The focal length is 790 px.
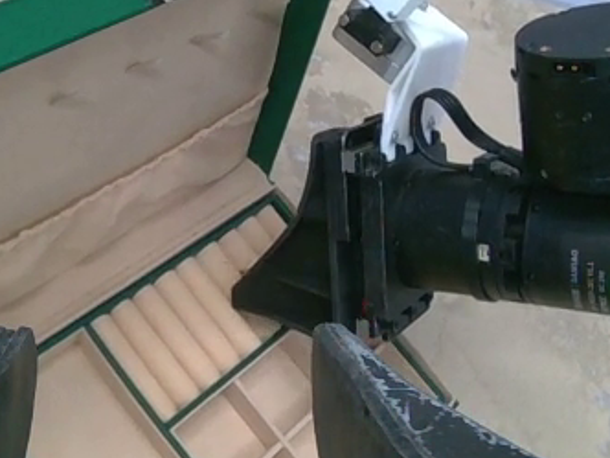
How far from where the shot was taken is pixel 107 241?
0.402 metres

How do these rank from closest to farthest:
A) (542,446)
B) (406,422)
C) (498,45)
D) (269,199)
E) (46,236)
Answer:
(406,422), (46,236), (269,199), (542,446), (498,45)

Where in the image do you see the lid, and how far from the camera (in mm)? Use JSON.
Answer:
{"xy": [81, 113], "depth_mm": 320}

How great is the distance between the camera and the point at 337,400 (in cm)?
12.2

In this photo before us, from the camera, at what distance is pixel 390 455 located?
0.089 metres

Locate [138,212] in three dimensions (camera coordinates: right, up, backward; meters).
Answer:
(-0.087, 0.009, -0.403)

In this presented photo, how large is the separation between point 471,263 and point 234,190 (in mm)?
170

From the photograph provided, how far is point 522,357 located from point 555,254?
290mm

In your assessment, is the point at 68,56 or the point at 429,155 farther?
the point at 429,155

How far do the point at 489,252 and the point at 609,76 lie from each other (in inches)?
3.48

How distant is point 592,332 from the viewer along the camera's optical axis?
636 mm

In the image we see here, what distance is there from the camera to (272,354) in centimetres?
43.8

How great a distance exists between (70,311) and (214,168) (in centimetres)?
11.7

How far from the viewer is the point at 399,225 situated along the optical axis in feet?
1.160

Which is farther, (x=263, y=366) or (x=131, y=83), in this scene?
(x=263, y=366)

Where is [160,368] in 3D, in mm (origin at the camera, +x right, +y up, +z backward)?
(-73, -70, -394)

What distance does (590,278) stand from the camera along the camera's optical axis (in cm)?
31.5

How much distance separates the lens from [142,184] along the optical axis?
1.272ft
